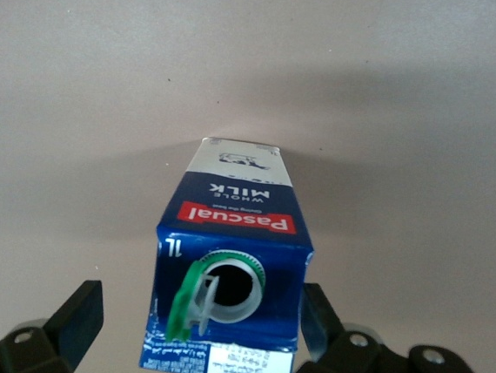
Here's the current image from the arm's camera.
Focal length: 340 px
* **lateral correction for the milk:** Right.
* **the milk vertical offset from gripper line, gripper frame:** Up 1.3 in.
